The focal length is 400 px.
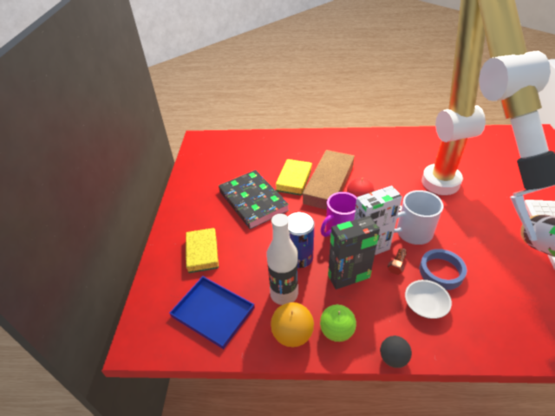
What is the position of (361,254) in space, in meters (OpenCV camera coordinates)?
(0.171, 0.095, 0.811)

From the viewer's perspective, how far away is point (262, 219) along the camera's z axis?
1.016 metres

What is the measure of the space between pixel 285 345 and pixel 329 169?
0.526m

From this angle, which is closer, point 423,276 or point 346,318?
point 346,318

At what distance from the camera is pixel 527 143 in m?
0.717

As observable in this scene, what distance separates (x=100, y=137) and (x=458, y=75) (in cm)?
82.7

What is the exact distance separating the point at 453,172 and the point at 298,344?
620 mm

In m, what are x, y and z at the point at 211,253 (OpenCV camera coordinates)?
(-0.154, 0.106, 0.925)

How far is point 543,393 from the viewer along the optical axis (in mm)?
1303

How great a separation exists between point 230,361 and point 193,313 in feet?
0.446

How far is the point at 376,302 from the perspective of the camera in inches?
33.25

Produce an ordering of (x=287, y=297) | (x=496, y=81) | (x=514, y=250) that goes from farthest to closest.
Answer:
(x=514, y=250) → (x=287, y=297) → (x=496, y=81)

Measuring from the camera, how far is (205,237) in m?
0.962

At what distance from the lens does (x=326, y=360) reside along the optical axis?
0.759m

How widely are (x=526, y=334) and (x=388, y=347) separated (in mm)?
295

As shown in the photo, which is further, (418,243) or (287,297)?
(418,243)

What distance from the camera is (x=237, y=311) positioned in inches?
33.02

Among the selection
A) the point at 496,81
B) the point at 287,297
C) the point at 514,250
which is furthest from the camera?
the point at 514,250

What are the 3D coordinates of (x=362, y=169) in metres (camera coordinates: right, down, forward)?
(0.250, -0.113, 1.162)

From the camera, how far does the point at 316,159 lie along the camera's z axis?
120.4 centimetres

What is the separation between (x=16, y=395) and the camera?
1370 mm

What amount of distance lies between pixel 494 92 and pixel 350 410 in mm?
1051
